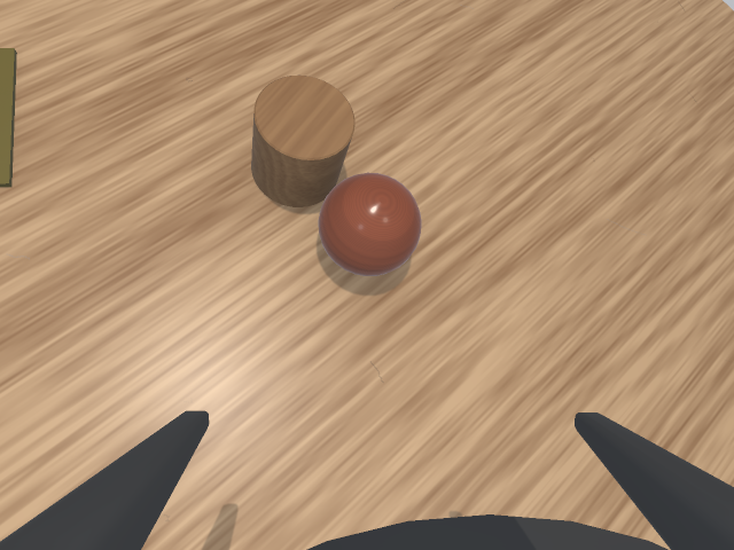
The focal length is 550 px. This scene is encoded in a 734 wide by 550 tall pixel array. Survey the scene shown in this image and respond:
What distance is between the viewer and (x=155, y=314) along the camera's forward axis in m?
0.287

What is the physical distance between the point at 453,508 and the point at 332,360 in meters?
0.100

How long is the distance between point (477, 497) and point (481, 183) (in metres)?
0.194

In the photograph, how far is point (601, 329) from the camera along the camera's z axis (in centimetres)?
34.4

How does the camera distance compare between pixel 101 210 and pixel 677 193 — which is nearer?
pixel 101 210

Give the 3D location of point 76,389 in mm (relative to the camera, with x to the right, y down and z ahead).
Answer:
(-142, 56, 266)

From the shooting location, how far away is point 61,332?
0.274 m

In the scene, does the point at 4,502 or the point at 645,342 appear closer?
the point at 4,502

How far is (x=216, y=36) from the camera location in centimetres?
35.8

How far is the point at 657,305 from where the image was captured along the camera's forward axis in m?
0.360

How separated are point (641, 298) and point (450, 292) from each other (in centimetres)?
13.4

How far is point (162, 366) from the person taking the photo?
279mm

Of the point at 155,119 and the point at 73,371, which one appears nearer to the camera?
the point at 73,371

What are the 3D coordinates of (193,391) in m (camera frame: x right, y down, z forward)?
(-0.088, 0.059, 0.278)

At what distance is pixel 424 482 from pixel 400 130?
0.723 ft

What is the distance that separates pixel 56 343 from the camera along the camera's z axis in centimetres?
27.1

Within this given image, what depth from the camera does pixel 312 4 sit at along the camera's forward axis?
0.386 m
